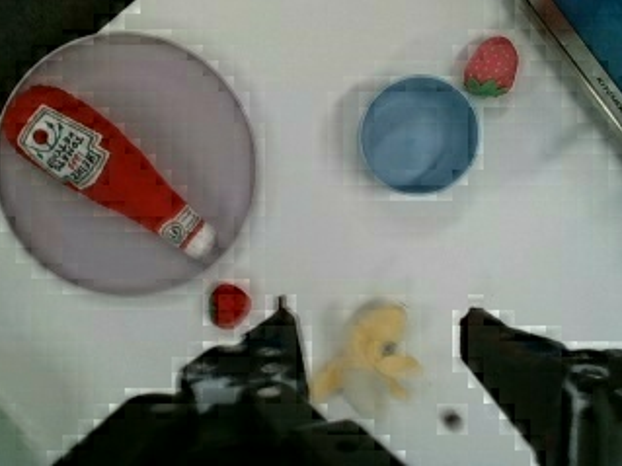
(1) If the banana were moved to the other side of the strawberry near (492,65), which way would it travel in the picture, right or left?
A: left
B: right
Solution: B
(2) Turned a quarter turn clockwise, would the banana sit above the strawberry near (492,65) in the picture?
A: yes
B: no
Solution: A
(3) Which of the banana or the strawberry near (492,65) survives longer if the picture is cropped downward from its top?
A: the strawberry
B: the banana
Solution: B
